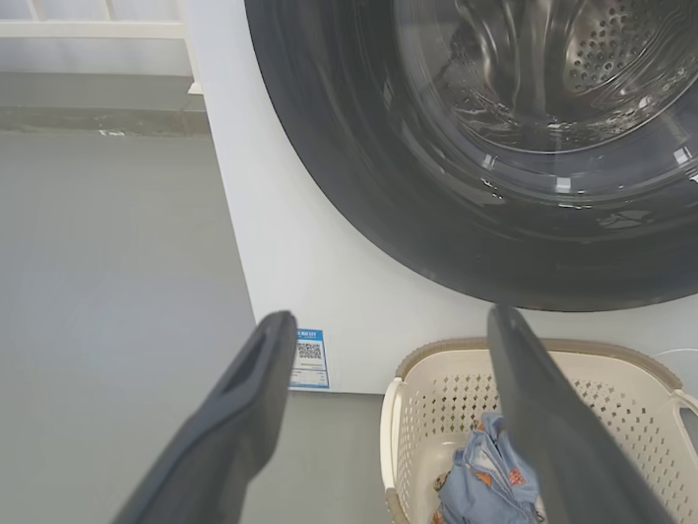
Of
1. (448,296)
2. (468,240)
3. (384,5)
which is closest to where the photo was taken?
(384,5)

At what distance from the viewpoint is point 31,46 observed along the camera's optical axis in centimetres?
120.4

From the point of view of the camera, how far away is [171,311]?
0.74m

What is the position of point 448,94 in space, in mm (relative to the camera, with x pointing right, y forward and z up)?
(75, 367, 128)

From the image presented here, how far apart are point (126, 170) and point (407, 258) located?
2.859ft

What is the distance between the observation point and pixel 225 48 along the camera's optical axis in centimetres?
35.4

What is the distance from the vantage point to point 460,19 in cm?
34.6

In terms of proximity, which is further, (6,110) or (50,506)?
(6,110)

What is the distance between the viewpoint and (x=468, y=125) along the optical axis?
1.247 ft

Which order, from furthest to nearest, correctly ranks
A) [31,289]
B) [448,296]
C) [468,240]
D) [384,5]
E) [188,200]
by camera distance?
[188,200], [31,289], [448,296], [468,240], [384,5]

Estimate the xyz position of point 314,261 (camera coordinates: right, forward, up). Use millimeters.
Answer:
(-33, 468, 0)

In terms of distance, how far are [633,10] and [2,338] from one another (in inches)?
33.00

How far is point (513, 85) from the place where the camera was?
0.38 meters

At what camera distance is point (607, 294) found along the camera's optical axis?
0.39 m

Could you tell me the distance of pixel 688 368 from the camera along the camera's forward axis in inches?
19.73

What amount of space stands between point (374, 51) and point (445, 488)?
0.39m

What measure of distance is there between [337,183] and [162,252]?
56.3cm

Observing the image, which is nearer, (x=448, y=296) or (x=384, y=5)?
(x=384, y=5)

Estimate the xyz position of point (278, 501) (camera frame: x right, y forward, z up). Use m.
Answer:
(-0.073, 0.526, -0.247)

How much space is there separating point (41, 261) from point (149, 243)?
0.16m

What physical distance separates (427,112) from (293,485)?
407mm

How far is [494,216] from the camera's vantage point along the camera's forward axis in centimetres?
37.4

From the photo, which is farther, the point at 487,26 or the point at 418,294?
the point at 418,294
